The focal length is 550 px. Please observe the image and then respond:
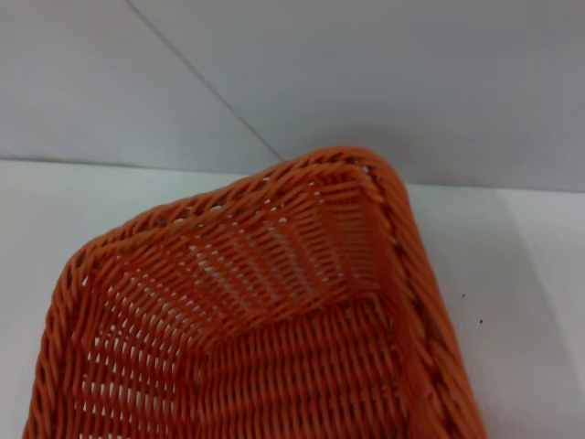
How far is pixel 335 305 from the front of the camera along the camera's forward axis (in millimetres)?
316

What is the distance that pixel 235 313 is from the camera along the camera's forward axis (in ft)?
1.09

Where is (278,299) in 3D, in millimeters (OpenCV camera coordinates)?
(-12, 46, 323)

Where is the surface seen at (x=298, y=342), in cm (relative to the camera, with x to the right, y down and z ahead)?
(0.0, 6.9, 31.5)

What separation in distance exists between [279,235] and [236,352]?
0.09m

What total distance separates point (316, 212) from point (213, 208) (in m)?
0.05

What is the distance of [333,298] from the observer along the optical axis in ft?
1.04

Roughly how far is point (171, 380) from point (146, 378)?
0.02m

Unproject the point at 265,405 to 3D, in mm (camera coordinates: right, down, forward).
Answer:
(-18, 100, 301)

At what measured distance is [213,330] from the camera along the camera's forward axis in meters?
0.34

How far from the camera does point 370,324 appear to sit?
0.980 ft

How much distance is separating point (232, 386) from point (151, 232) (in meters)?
0.10

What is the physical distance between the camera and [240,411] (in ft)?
1.01

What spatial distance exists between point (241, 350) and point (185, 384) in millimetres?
39

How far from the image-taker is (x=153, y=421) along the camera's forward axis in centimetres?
29.8

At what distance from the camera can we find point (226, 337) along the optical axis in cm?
33.9

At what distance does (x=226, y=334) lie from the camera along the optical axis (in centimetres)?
33.9
